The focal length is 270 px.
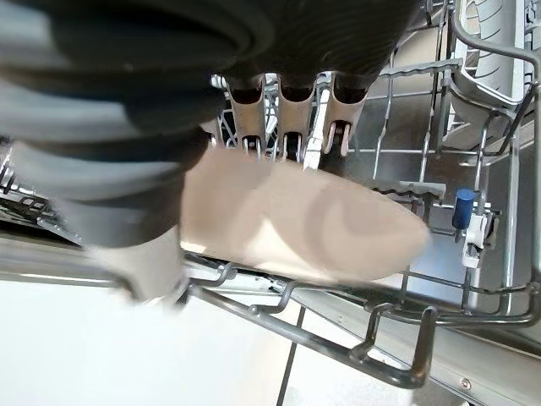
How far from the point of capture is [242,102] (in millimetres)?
124

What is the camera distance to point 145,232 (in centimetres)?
7.7

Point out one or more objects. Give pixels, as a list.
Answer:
- round cream plate (296, 220)

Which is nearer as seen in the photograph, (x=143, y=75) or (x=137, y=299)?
(x=143, y=75)

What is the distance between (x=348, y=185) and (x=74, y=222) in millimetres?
121

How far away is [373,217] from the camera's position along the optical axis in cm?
14.2

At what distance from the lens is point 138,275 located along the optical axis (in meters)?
0.108

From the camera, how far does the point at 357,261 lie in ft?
0.526

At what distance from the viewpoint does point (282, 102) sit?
0.383 feet

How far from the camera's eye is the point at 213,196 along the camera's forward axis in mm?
128

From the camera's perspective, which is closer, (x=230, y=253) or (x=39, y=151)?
(x=39, y=151)

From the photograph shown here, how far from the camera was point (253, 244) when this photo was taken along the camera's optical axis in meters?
0.155

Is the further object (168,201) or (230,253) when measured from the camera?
(230,253)

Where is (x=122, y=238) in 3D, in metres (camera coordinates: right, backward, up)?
(-0.041, -0.080, -0.007)

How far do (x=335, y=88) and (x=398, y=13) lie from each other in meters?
0.046

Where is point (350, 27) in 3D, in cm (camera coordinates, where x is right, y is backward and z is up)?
(2.2, -6.5, 4.6)

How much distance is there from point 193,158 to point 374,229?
127 mm

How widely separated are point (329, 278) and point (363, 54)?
0.114 metres
